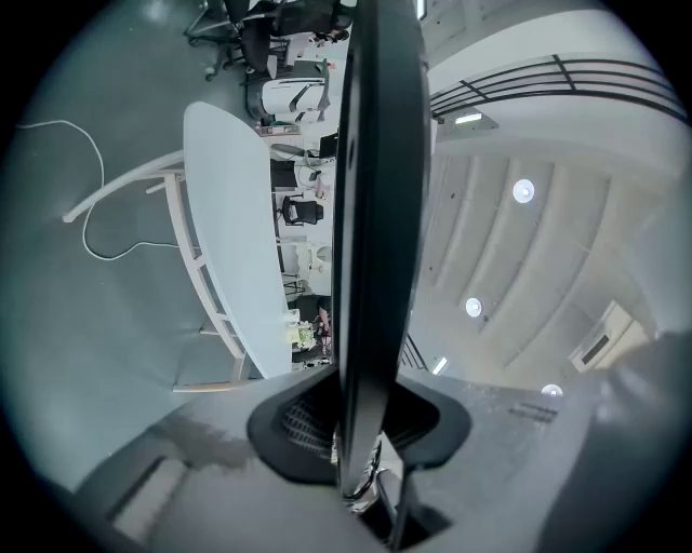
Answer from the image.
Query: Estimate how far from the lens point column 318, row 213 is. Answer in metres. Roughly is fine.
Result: 3.18 metres
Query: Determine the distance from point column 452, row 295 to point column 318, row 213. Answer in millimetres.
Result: 5575 millimetres
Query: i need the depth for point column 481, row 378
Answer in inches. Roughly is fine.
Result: 163 inches
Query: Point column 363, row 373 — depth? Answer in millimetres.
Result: 71 millimetres
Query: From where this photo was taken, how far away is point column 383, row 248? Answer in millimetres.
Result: 60 millimetres
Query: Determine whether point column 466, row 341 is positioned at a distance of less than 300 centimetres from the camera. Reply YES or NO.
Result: NO
